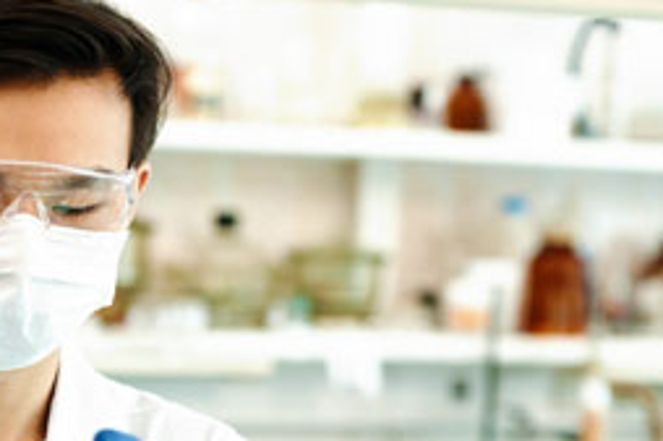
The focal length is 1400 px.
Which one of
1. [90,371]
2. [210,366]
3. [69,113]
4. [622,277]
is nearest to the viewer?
[69,113]

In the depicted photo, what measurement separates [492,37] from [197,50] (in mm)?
807

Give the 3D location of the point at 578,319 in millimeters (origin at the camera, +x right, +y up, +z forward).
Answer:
(640, -259, 3686)

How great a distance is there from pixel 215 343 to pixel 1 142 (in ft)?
6.35

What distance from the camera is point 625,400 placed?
3984mm

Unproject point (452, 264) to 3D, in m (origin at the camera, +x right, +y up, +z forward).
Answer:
(0.32, -0.12, 3.77)

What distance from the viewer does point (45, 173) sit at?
54.1 inches

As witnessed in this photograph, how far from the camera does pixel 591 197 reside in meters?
3.94

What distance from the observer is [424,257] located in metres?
3.79

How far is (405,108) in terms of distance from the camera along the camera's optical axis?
368cm

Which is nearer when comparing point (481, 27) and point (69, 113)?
point (69, 113)

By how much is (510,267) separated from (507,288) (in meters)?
0.05

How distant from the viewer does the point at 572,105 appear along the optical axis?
3.60 metres

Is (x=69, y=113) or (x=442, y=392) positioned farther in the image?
(x=442, y=392)

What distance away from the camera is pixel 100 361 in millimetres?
3159

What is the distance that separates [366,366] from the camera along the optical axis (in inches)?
135

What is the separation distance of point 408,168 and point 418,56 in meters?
0.30

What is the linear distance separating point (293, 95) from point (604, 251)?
1.07 metres

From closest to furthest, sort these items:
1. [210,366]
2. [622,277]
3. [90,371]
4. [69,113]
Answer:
[69,113]
[90,371]
[210,366]
[622,277]

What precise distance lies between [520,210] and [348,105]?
517 mm

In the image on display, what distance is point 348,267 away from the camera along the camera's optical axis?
348 centimetres

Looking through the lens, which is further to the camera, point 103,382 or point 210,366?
point 210,366

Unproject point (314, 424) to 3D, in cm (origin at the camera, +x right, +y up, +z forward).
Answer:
(-4, -54, 370)
